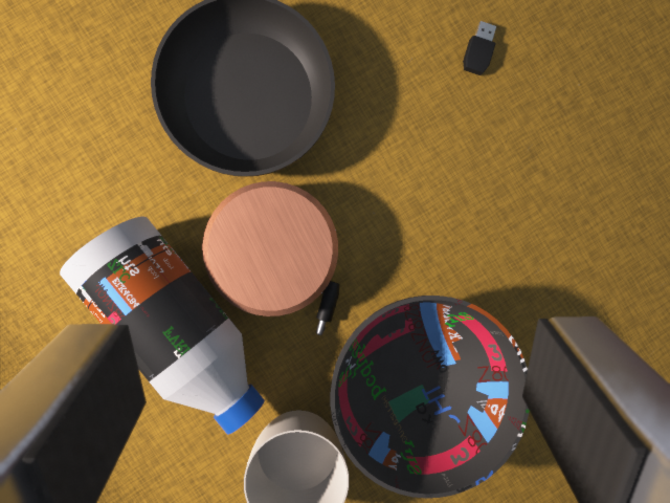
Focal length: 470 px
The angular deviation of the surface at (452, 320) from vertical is 36 degrees.
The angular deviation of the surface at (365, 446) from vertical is 26 degrees.
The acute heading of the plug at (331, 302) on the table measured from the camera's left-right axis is 74 degrees.
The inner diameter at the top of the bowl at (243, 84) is 0.109 m.
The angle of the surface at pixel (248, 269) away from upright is 90 degrees.
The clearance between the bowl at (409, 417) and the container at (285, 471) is 0.005 m.
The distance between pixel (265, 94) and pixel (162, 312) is 0.158 m.
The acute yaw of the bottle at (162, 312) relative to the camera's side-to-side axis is 52 degrees.
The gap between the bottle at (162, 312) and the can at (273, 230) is 0.006 m.
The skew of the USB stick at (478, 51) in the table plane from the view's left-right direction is 73 degrees.
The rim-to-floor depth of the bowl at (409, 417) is 0.051 m.
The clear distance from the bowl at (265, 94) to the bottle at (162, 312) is 0.046 m.
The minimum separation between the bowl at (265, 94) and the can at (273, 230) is 0.005 m.
